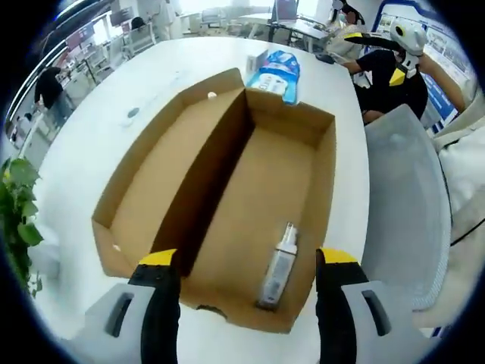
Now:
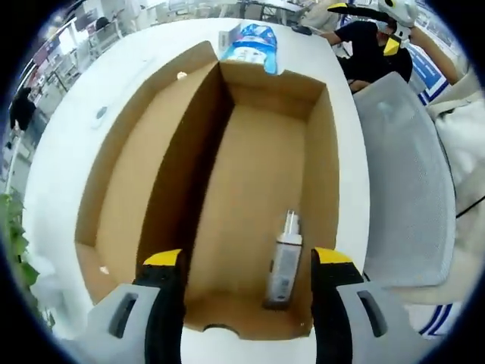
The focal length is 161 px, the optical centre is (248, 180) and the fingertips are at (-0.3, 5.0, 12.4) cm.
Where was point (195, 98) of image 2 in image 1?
[222, 119]
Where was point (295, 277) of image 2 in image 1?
[286, 282]
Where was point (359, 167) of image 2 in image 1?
[360, 194]
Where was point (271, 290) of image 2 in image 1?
[263, 291]
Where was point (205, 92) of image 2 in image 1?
[231, 114]
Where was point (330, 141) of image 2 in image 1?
[330, 168]
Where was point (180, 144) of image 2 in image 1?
[204, 157]
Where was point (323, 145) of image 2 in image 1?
[325, 170]
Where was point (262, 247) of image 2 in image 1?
[262, 252]
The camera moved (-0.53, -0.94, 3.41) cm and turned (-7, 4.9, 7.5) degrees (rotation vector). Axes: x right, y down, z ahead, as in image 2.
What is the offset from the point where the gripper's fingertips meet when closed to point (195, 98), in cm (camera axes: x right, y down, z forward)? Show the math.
Same point in image 1: (222, 119)
Lens distortion: too large to triangulate
Depth by eye: about 14.9 cm
Right of the camera: about -5.6 cm
Down from the camera: about -8.7 cm
From the fingertips = (right, down, depth) - fingertips = (-5.6, -8.7, 14.9) - (-0.3, 5.0, 12.4) = (-5.3, -13.7, 2.5) cm
Between the fingers? no
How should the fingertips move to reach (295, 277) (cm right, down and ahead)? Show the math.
Same point in image 1: (286, 282)
Lens distortion: large, but it mostly cancels out here
Without the rotation = (286, 282) rotated by (7, -4.9, -7.5) degrees = (280, 250)
Parallax in y = 250 - 277 = -27 px
Pixels from centre = 250 - 180 = 70 px
Depth = (focal length * move down - pixels from centre * move ahead) / parallax = (161 * (-0.94) - 70 * 3.41) / (-27) = (-151.34 - 238.7) / (-27) = -390.04 / (-27) = 14.4 cm
Right of the camera: about 5.1 cm
Down from the camera: about 10.5 cm
From the fingertips = (right, down, depth) - fingertips = (5.1, 10.5, 14.4) - (-0.3, 5.0, 12.4) = (5.4, 5.5, 2.0) cm
Between the fingers? no
